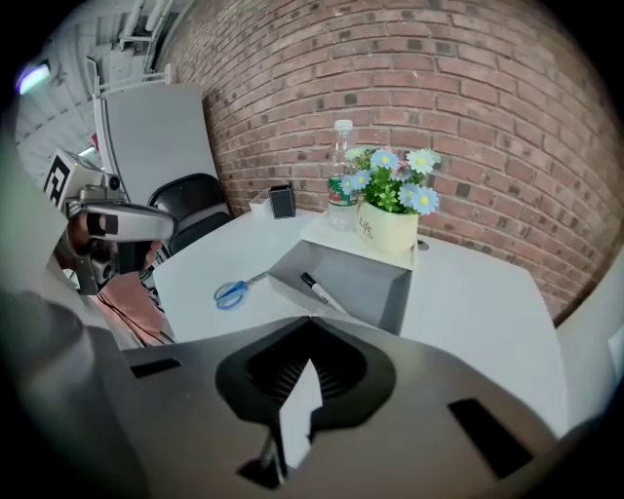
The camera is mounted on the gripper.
### Next, the distance between the spot at (430, 234) and the box at pixel (375, 284). Measure in inches.
About 13.3 inches

### Which of these two is further from the camera: the spot at (187, 161), the spot at (430, 234)?
The spot at (187, 161)

### Which is closest to the camera between the spot at (375, 319) and the box at pixel (375, 284)?
The spot at (375, 319)

